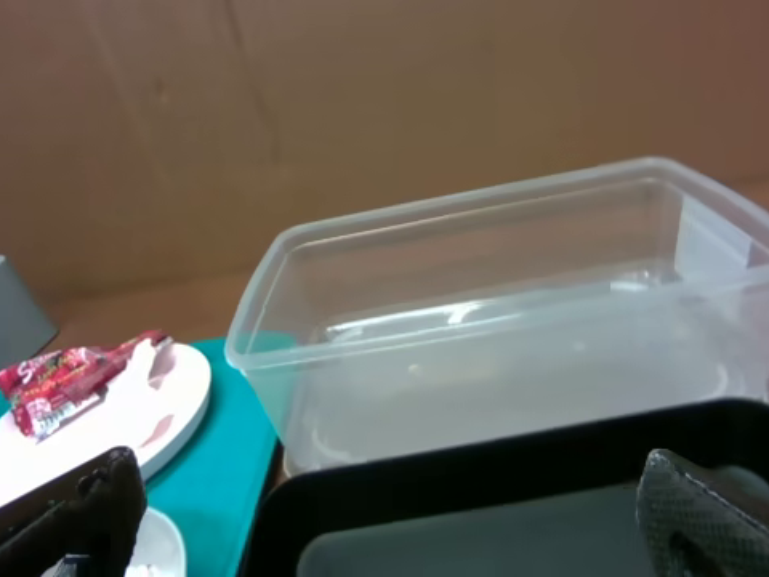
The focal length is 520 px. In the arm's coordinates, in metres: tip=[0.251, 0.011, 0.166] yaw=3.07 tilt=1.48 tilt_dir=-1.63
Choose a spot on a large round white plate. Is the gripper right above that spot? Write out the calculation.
Large round white plate: at (148, 415)
Where the gripper would land: below the picture
Offset right in the picture ~ -0.237 m
Offset up in the picture ~ 0.244 m
Picture right, in the arm's axes = (cos(yaw), sin(yaw)) = (cos(3.07), sin(3.07)) = (-0.997, 0.072)
Picture up, in the arm's axes = (-sin(yaw), cos(yaw)) = (-0.072, -0.997)
Move = offset right * picture right + offset up * picture up = -0.237 * (-0.997, 0.072) + 0.244 * (-0.072, -0.997) = (0.219, -0.260) m
Goal = tip + move = (0.251, 0.011) + (0.219, -0.260) = (0.470, -0.249) m
Length of the move = sqrt(0.219**2 + (-0.260)**2) = 0.340 m
Lined up (within 0.02 m)? 0.340 >= 0.02, so no
